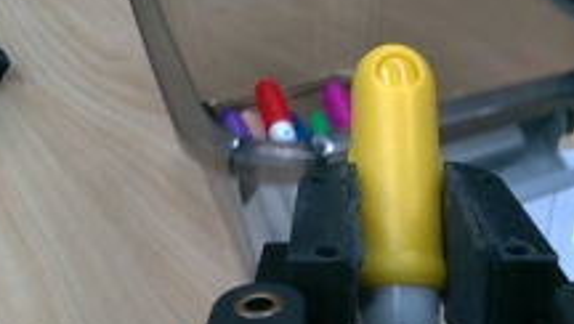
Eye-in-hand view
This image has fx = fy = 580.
How far does the spot at pixel (341, 237) sit from the spot at pixel (203, 314) in meters? Tell me briefly.
About 0.214 m apart.
What's the length of the vector from the spot at pixel (25, 232) to the spot at pixel (362, 118) in meters? Tell me briefly.
Straight line: 0.263 m.
what depth is the spot at pixel (362, 118) at
Answer in meters. Tell me briefly.
It's about 0.120 m away.
Checking: how far is the spot at pixel (208, 227) from the spot at pixel (107, 139) in meters? Tell me briefly.
It comes to 0.107 m.
